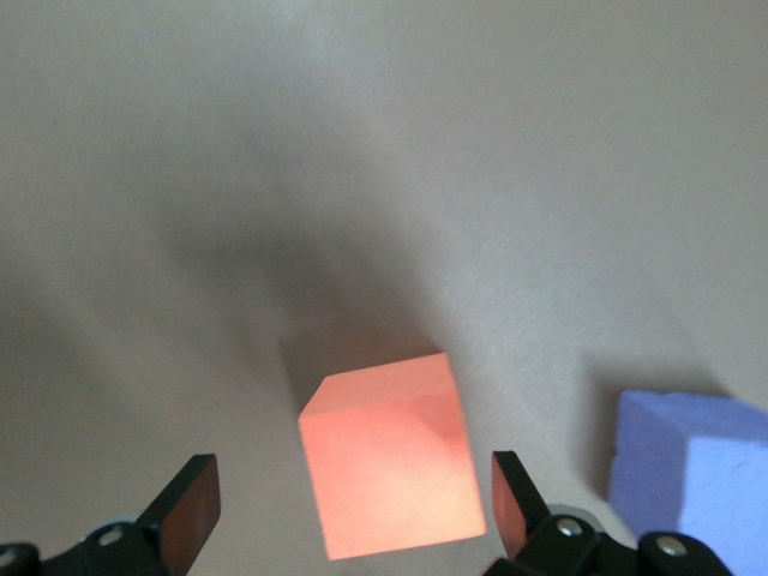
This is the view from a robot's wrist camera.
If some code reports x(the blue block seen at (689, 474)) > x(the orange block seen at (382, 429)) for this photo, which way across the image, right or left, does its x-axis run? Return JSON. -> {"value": "right"}
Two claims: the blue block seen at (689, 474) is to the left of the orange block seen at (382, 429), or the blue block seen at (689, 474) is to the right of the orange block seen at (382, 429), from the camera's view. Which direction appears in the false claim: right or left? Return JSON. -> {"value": "left"}
